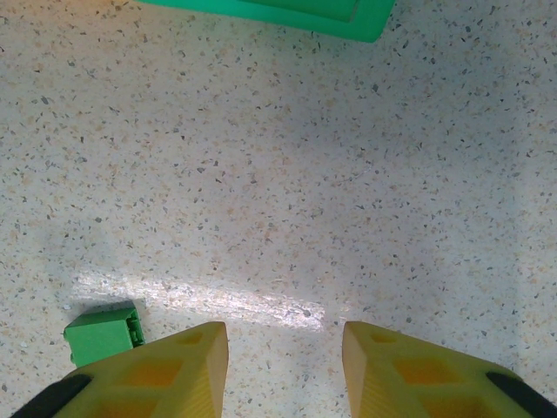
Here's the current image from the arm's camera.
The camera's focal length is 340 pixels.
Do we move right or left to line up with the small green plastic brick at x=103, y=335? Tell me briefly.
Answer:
Left!
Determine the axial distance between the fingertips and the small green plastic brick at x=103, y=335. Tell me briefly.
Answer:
8.2 centimetres forward.
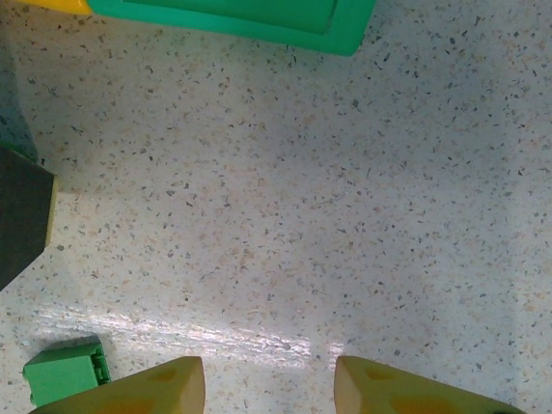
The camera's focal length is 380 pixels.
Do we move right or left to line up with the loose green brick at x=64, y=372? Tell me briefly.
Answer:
Left!
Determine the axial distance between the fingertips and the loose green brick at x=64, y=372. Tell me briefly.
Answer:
8.5 centimetres forward.
